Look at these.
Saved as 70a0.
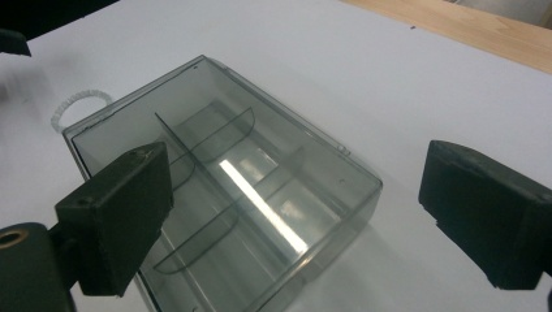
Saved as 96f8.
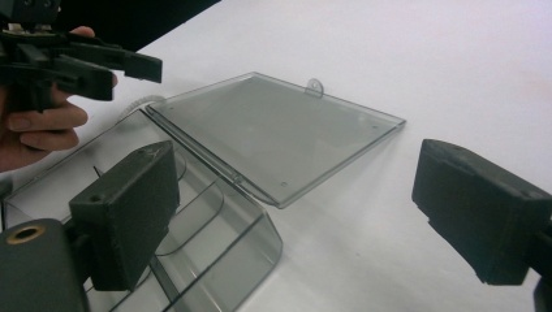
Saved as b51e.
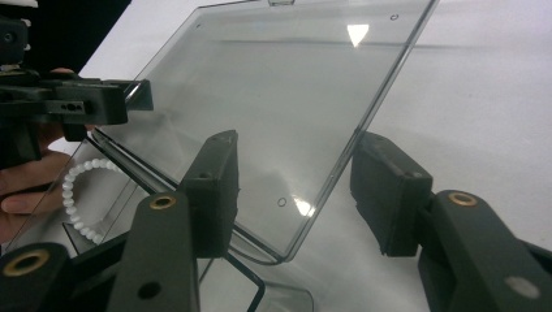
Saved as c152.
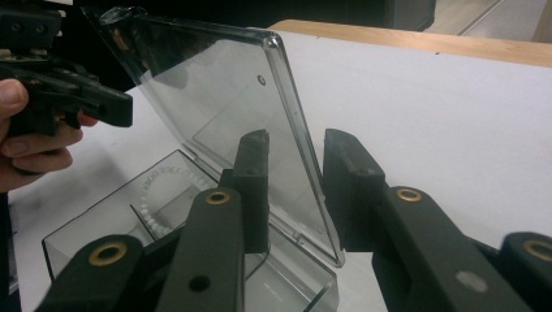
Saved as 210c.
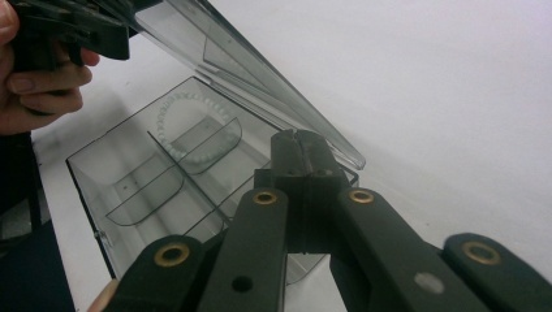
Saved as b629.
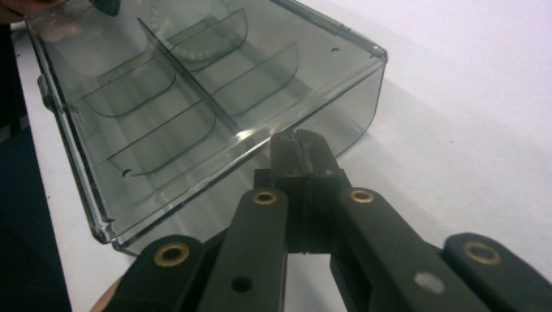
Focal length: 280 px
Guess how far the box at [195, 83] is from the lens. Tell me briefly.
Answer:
Depth: 7.6 inches.
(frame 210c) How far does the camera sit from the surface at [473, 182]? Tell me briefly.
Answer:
6.7 inches.
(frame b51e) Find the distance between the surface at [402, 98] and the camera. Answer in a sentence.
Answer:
The camera is 5.1 inches from the surface at [402, 98].
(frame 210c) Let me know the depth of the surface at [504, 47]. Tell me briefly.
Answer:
Roughly 9.4 inches from the viewpoint.
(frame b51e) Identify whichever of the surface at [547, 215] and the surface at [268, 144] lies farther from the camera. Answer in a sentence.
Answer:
The surface at [268, 144] lies farther out.
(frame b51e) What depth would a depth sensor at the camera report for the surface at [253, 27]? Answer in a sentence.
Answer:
I'd estimate 8.8 inches.
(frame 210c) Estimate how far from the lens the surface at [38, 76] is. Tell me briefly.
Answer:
About 9.4 inches from the camera.
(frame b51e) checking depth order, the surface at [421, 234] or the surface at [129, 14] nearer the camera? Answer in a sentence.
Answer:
The surface at [421, 234] is in front.
